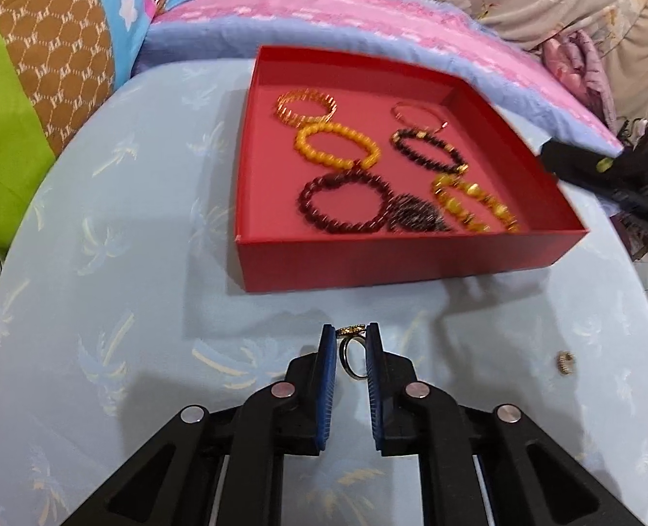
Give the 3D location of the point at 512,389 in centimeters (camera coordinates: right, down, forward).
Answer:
(11.4, 8.0, 14.6)

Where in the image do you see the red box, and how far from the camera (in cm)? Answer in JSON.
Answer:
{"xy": [398, 263], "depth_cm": 14.7}

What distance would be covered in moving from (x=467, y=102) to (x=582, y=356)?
0.294 metres

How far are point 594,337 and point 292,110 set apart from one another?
13.56 inches

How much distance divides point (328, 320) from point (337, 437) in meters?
0.062

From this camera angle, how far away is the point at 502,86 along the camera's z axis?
15.16 inches

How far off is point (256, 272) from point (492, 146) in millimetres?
268

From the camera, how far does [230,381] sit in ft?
0.434

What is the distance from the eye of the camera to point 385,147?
244mm

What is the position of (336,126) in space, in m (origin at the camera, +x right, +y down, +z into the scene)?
(0.010, -0.118, 0.240)

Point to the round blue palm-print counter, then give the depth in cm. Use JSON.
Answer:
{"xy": [121, 309], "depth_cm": 13.9}

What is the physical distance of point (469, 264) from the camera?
16.4 cm

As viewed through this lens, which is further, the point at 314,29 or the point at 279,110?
the point at 314,29

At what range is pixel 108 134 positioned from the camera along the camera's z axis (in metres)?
0.210

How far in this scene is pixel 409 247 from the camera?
0.444 feet

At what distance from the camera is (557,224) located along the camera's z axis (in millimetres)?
189

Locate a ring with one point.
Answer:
(353,361)

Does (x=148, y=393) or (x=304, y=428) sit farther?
(x=148, y=393)

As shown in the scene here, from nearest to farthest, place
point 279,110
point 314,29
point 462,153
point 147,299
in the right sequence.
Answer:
point 147,299 < point 279,110 < point 462,153 < point 314,29

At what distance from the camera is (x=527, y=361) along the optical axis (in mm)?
156
